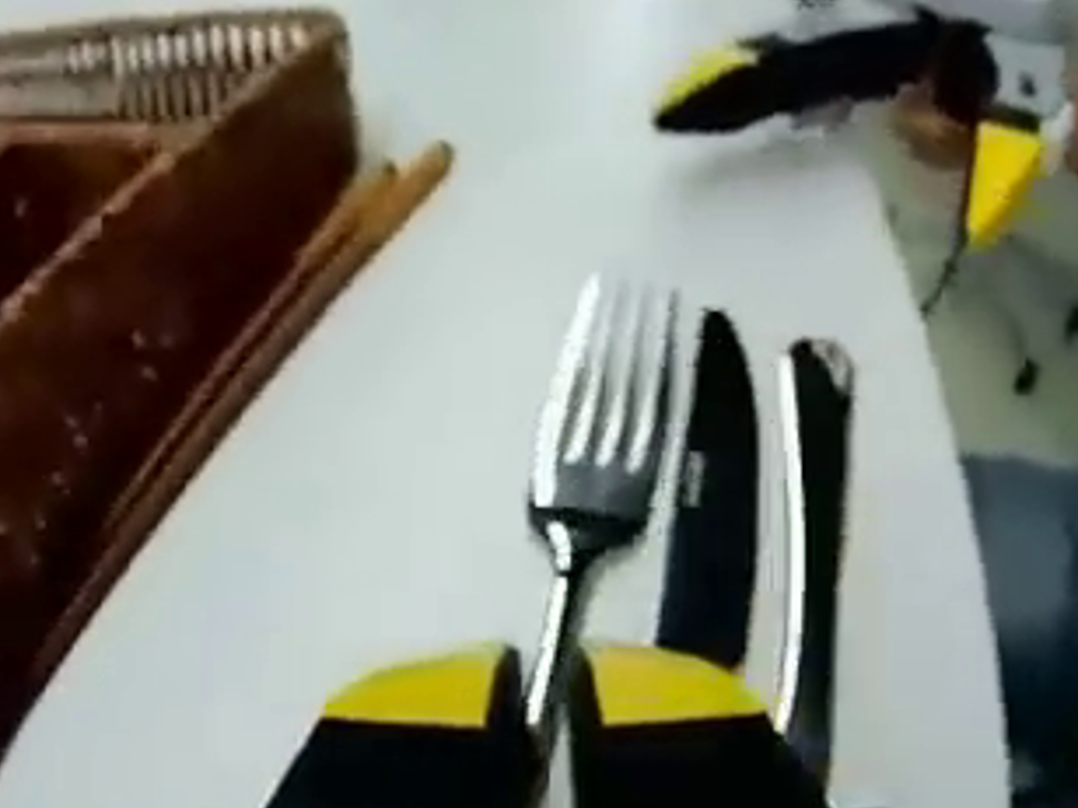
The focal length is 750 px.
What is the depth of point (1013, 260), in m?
1.484
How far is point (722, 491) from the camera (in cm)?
15.0
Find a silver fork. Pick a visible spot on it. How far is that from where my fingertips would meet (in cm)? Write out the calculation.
Where the fingertips would meet: at (493, 620), depth ~ 12.4 cm
Silver fork: at (596, 459), depth ~ 15.6 cm
Ahead = object depth - fingertip depth = 15.6 - 12.4 = 3.2 cm
Right of the fingertips ~ 2.1 cm
Down from the fingertips ~ -2.4 cm
Distance = sqrt(ahead**2 + right**2 + down**2) = sqrt(3.2**2 + 2.1**2 + (-2.4)**2) = 4.5 cm
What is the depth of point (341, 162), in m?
0.240
